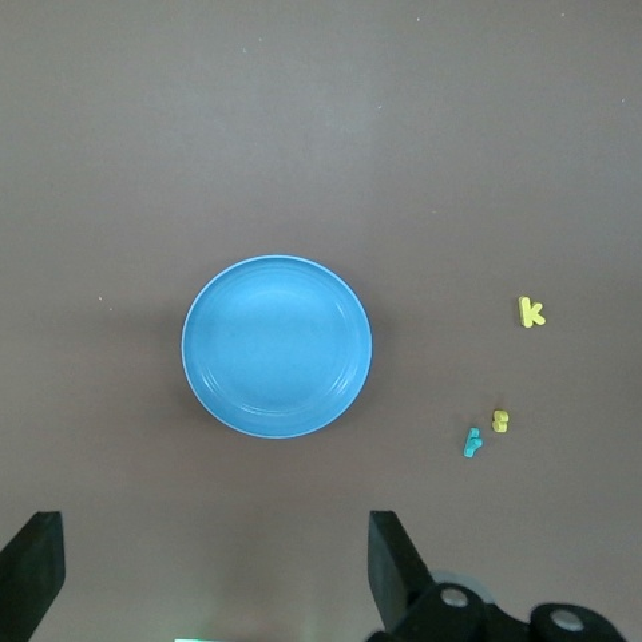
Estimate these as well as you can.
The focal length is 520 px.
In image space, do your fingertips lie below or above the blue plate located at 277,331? The fingertips appear below the blue plate located at 277,331 in the image.
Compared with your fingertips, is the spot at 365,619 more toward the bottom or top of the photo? The spot at 365,619 is nearer the bottom of the photo than the fingertips.
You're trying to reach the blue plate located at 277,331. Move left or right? That's right.
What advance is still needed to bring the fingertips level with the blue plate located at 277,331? Around 393 millimeters forward.
